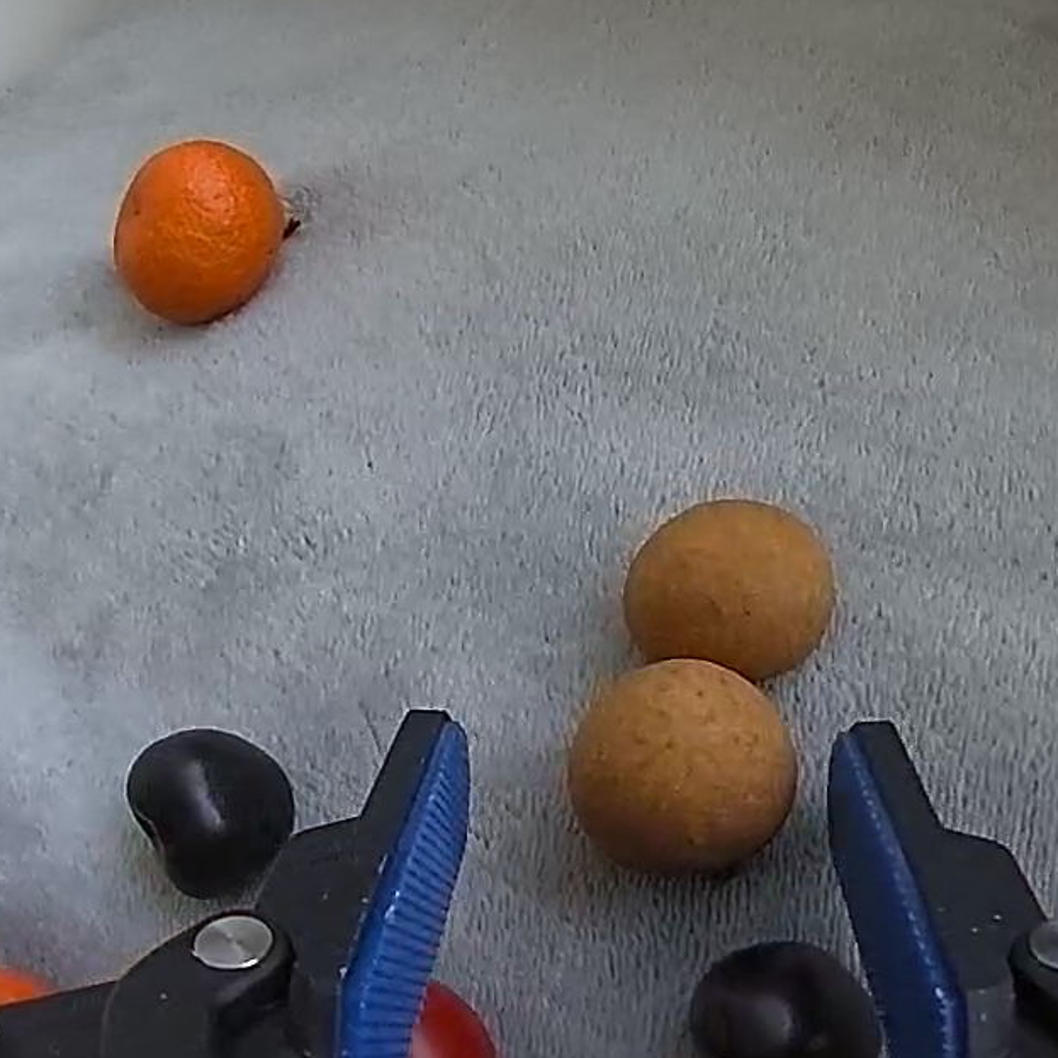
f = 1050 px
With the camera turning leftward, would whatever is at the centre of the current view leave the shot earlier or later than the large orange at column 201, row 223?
Earlier
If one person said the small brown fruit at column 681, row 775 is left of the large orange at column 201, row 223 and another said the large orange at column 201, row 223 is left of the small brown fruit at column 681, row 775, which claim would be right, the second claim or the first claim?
The second claim
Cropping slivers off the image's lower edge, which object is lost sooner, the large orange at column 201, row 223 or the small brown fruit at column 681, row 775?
The small brown fruit
